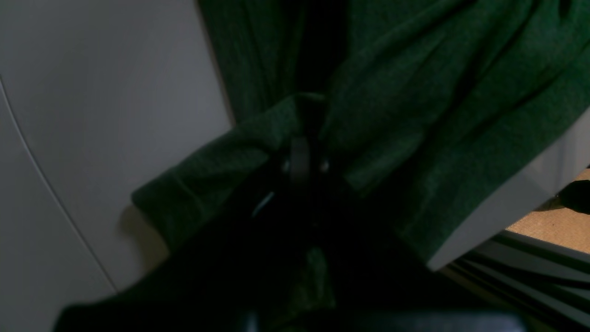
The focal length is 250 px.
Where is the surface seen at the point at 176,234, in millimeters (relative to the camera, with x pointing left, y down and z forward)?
(48, 26, 97)

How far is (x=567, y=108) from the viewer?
10.9 centimetres

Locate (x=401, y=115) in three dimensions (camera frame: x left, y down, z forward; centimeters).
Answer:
(-4.2, -2.2, 10.4)

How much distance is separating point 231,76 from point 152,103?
1.32 inches

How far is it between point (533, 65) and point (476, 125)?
1.42 inches

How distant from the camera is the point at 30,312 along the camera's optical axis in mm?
102

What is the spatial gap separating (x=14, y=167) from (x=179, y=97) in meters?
0.070

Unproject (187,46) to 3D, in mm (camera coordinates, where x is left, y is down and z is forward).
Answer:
(44, -48, 97)

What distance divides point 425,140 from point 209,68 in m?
0.093

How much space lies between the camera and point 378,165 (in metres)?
0.103

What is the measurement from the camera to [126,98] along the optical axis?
97 mm

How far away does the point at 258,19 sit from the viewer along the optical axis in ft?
0.314

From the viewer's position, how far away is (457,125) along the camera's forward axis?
0.350 feet

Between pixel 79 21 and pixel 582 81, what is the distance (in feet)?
0.693

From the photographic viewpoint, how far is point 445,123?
10.7cm

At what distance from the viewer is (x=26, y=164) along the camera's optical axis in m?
0.096

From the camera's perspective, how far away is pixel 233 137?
0.096m

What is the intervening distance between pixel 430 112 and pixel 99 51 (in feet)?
0.441
